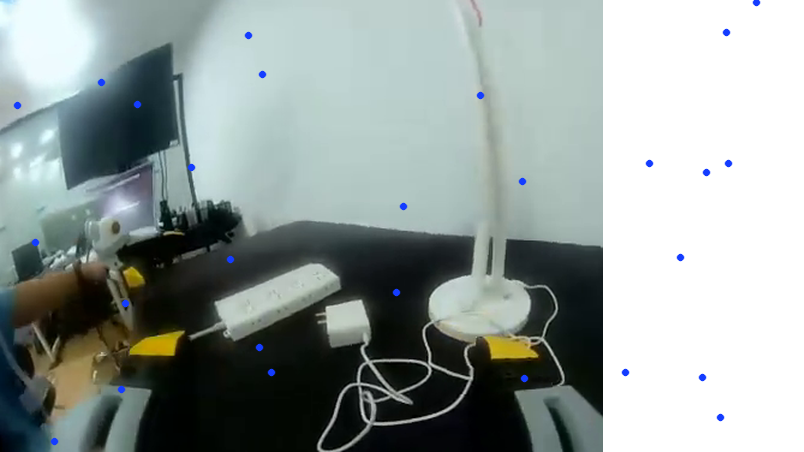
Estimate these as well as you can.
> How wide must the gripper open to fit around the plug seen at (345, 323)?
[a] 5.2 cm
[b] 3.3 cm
a
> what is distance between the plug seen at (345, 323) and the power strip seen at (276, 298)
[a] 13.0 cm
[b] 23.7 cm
a
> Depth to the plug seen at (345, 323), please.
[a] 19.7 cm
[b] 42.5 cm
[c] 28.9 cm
c
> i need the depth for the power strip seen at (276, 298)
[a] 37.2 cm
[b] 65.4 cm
a
